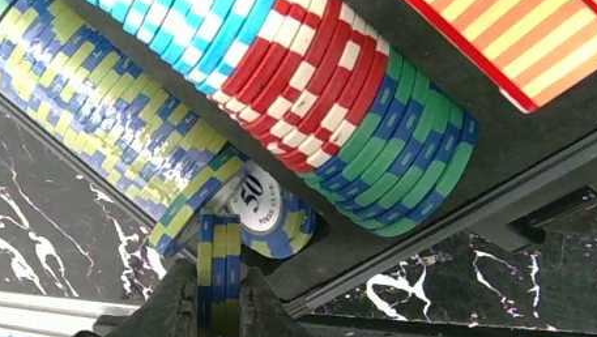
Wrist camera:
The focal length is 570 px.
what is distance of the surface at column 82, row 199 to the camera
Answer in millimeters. ~284 millimeters
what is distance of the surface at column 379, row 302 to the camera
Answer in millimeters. ~250 millimeters
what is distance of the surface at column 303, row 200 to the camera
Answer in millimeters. ~161 millimeters
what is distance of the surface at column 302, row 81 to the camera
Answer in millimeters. ~118 millimeters
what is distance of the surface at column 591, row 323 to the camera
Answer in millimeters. ~216 millimeters
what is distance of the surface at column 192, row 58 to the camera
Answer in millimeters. ~122 millimeters
